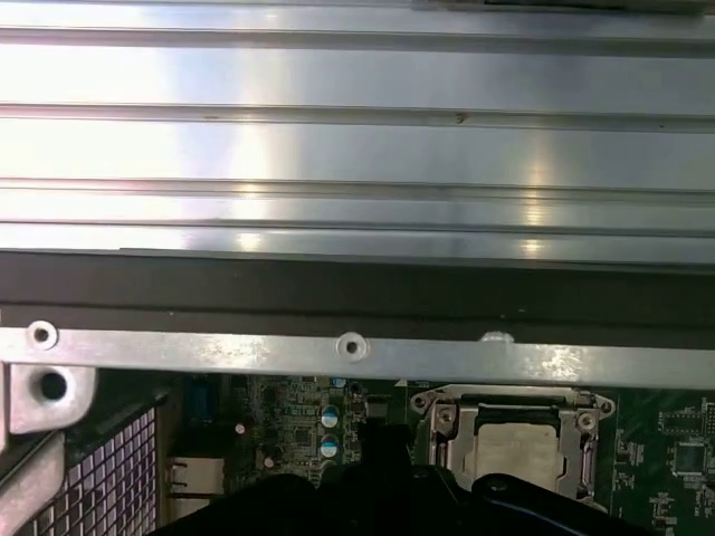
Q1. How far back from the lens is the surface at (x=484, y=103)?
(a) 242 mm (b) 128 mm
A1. a

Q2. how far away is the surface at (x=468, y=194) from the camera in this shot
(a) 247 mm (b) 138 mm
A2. a

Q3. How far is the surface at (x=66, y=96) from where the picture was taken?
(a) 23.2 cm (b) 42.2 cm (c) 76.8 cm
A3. a

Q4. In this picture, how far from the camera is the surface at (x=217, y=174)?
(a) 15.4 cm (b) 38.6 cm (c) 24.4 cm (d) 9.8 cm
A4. c

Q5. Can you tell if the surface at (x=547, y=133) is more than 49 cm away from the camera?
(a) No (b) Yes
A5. a

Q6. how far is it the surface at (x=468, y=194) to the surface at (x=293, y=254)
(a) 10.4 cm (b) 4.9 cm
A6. a

